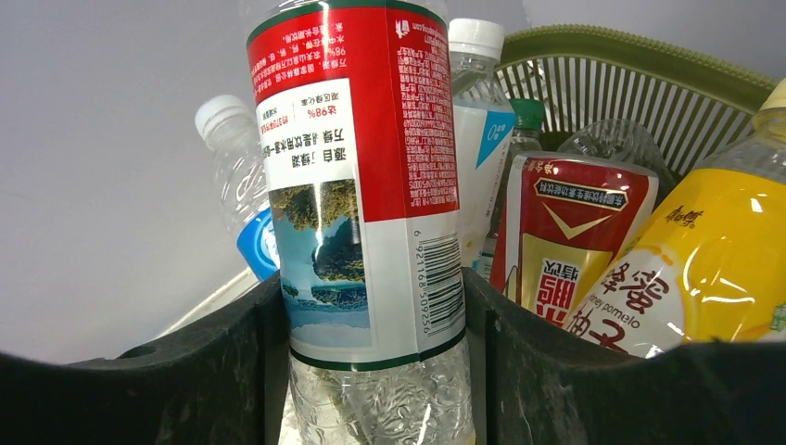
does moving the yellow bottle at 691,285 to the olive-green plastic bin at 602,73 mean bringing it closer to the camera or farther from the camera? farther
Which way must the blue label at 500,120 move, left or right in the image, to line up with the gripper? left
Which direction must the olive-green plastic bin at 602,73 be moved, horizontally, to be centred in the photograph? left
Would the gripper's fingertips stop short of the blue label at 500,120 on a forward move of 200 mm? no
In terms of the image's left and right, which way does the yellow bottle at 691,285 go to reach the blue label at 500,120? left
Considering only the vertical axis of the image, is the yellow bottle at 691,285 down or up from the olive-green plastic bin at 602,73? down
